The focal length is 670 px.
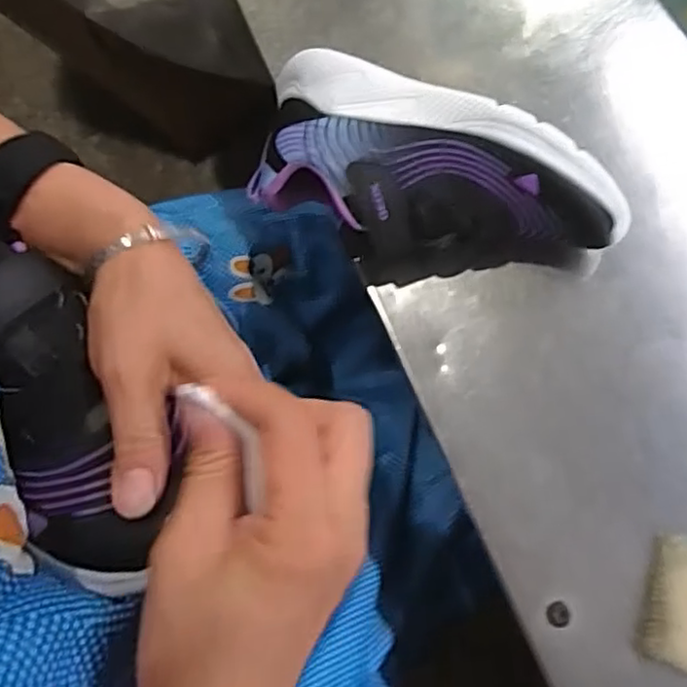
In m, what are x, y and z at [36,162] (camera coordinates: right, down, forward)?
(-0.135, -0.083, 0.298)

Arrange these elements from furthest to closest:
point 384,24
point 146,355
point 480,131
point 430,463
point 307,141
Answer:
point 430,463
point 384,24
point 307,141
point 480,131
point 146,355

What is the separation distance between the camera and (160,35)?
78.0 cm

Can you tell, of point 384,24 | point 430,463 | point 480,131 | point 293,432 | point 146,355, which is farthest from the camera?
point 430,463

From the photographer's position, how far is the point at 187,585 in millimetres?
235

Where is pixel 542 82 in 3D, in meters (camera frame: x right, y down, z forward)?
(0.135, -0.178, 0.416)

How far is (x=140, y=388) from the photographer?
10.72 inches

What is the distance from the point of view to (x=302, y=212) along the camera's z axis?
0.546m

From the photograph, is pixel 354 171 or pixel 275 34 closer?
pixel 354 171

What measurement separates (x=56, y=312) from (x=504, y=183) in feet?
0.714

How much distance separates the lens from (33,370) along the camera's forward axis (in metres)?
0.278

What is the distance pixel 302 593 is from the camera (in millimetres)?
228

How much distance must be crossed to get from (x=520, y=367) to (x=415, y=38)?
238mm

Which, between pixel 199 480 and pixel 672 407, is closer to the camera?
pixel 199 480

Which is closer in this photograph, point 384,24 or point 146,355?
point 146,355

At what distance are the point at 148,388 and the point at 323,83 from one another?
0.192 meters

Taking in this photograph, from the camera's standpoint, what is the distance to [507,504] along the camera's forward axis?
1.262 ft

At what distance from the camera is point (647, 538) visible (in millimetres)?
367

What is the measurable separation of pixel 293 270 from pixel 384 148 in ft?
0.698

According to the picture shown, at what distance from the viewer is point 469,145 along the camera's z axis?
1.092 feet

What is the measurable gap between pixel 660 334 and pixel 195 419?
26.7 centimetres

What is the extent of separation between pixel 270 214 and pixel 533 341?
244mm

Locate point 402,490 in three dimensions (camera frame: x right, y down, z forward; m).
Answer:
(0.046, 0.100, 0.522)
